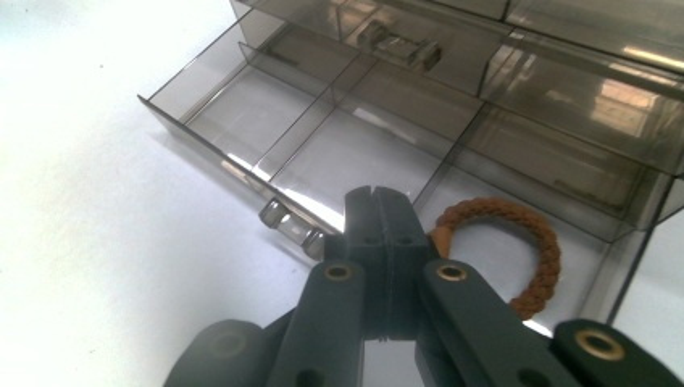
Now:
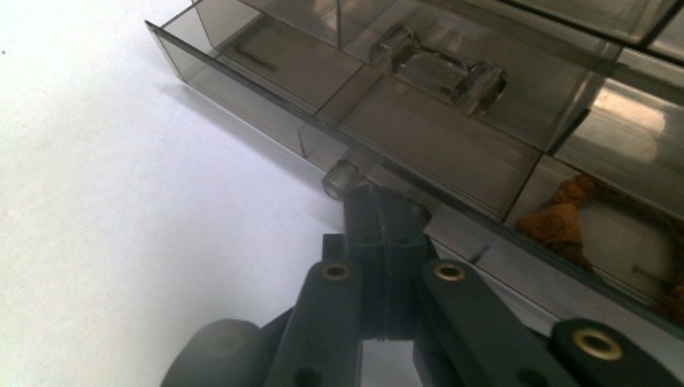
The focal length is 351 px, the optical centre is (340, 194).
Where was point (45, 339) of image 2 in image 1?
[153, 244]
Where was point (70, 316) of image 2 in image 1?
[166, 230]
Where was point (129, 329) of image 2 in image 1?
[206, 236]
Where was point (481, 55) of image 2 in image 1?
[424, 35]
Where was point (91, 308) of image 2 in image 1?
[180, 225]
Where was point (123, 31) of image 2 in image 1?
[183, 44]
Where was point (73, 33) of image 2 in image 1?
[147, 48]
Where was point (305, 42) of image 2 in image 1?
[318, 42]
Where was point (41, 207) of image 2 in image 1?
[139, 165]
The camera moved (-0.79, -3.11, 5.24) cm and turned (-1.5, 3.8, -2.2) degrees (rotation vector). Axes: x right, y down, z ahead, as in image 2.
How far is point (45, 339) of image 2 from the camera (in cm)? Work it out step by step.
Match in image 1: (153, 244)
Lens distortion: small
With the camera's turn undone = (153, 244) rotated by (1.5, -3.8, 2.2) degrees = (121, 229)
Shift in y = 229 - 339 = -110 px
Pixels from centre = 229 - 194 = 35 px
Depth = (focal length * move down - pixels from centre * move ahead) / shift = (351 * (-3.11) - 35 * 5.24) / (-110) = (-1091.61 - 183.4) / (-110) = -1275.01 / (-110) = 11.6 cm
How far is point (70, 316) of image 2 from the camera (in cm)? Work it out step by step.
Match in image 1: (166, 230)
Lens distortion: small
With the camera's turn undone = (166, 230) rotated by (1.5, -3.8, 2.2) degrees = (135, 214)
Shift in y = 214 - 316 = -102 px
Pixels from centre = 214 - 194 = 20 px
Depth = (focal length * move down - pixels from centre * move ahead) / shift = (351 * (-3.11) - 20 * 5.24) / (-102) = (-1091.61 - 104.8) / (-102) = -1196.41 / (-102) = 11.7 cm
